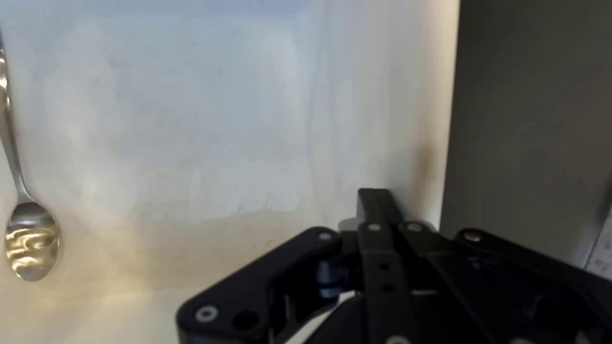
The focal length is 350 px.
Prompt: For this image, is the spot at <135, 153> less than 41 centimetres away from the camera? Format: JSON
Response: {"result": true}

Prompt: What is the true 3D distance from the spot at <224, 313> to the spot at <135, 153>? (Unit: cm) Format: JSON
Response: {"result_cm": 18.6}

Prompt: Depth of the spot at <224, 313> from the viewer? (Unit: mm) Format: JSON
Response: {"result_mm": 85}

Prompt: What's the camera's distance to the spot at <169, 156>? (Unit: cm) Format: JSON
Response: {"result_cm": 24.0}

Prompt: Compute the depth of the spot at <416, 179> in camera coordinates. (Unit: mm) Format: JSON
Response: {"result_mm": 140}

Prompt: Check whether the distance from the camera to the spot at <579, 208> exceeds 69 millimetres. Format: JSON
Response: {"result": true}

